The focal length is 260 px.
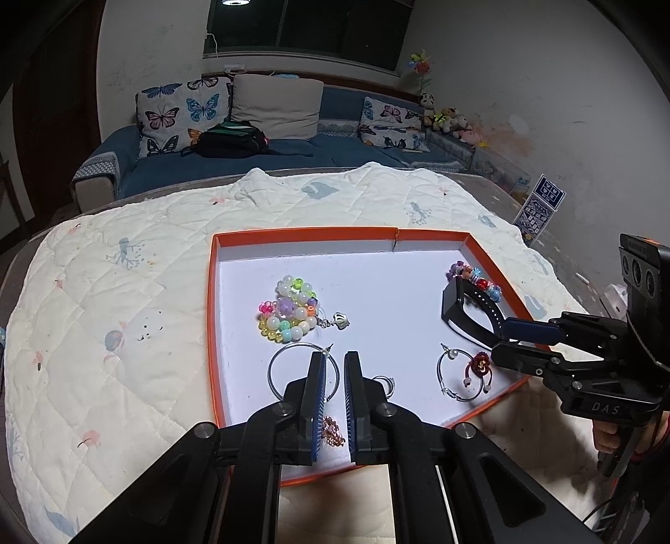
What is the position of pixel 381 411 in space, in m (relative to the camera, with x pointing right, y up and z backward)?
(0.015, -0.040, -0.078)

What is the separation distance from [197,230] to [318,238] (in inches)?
5.27

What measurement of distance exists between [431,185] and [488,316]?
0.958 feet

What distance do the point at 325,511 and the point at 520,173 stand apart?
6.934ft

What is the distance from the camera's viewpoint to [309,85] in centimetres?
131.1

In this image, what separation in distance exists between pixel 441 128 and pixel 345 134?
2.846 ft

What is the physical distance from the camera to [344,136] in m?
1.670

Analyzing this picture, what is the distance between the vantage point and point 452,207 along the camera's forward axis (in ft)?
1.279

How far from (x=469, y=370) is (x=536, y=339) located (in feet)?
0.220

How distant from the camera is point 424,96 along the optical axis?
1.849 meters

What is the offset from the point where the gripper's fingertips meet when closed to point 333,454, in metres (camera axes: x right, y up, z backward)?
(-0.001, -0.067, -0.007)

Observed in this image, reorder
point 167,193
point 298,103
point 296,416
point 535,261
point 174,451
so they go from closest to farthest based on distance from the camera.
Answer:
point 174,451, point 296,416, point 167,193, point 535,261, point 298,103

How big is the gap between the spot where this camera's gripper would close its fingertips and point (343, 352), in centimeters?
5.8

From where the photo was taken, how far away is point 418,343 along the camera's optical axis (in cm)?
20.5

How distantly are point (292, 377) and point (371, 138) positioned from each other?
193.7 centimetres

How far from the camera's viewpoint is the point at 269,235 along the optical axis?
217 mm

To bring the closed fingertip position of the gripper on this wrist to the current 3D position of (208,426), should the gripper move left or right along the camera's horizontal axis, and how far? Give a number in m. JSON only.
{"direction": "left", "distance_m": 0.041}

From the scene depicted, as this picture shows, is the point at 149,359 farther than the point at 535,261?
No

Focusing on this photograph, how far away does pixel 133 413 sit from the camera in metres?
0.119

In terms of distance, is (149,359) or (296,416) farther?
(149,359)

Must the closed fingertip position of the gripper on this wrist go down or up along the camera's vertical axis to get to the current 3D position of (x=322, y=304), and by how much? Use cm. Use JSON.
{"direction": "up", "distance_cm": 2.4}

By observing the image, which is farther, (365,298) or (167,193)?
(167,193)

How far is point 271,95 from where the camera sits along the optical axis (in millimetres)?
1242

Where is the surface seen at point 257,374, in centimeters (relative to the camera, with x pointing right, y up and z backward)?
(-5.3, -5.6, -16.1)

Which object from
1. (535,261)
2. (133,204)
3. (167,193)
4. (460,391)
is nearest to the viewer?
(460,391)

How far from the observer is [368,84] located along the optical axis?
5.705 feet

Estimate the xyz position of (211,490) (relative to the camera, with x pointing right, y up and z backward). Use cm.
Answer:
(-3.4, -5.5, -4.9)
